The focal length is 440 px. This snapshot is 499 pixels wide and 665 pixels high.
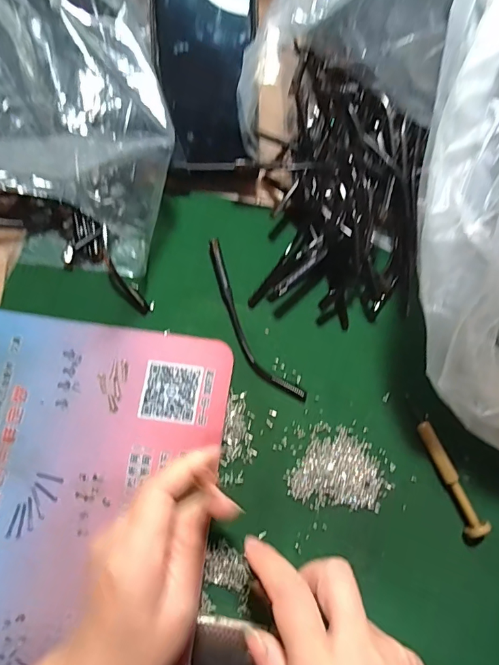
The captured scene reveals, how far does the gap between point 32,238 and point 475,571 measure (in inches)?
15.12

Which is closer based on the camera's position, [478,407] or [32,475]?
[478,407]

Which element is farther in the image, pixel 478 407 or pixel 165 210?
pixel 165 210

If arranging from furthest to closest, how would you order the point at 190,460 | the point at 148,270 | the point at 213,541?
the point at 148,270 > the point at 213,541 > the point at 190,460

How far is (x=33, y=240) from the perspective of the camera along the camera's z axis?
0.332 metres

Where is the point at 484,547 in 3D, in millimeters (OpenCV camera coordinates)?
(154, 140, 290)

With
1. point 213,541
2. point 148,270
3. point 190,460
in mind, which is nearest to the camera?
point 190,460

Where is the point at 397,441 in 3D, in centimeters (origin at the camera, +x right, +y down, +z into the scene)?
(10.0, 7.4, 30.1)

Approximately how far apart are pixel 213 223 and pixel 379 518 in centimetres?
23.9

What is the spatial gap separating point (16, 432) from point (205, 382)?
0.130 meters

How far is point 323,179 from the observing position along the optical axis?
32.5cm

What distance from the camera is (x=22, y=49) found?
0.254 metres

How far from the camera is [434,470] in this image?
0.298 metres

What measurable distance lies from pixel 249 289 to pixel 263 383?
2.75 inches

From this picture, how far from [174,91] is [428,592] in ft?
1.262

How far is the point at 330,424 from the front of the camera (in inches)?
12.01

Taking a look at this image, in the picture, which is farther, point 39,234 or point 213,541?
point 39,234

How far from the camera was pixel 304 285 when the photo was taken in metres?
0.330

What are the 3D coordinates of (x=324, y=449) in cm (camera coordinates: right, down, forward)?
(5.1, 7.9, 30.1)

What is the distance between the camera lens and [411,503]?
0.965ft

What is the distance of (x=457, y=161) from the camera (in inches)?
8.63

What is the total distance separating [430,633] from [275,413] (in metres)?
0.166

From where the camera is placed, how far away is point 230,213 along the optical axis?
13.56 inches
